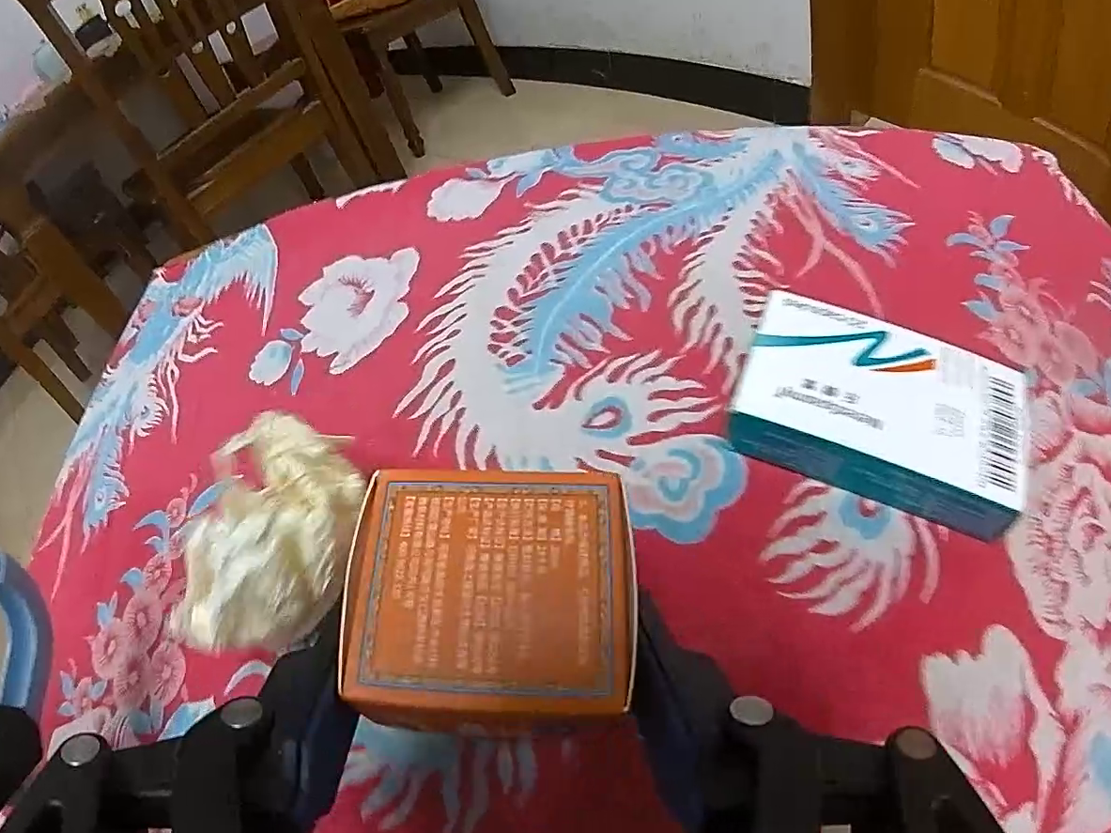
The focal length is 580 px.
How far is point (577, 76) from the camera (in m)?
1.435
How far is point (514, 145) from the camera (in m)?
1.342
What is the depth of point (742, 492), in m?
0.149
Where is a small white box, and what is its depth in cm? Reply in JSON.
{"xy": [916, 423], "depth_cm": 12.2}
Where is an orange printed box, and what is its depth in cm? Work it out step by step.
Position in the image: (488, 588)
Edges: (345, 598), (635, 603)
Size in the image = sqrt((635 - 345)^2 + (603 - 598)^2) = 290 px
Actual size ≈ 4.9 cm
Depth = focal length * actual size / size in the image = 580 * 4.9 / 290 = 9.8 cm
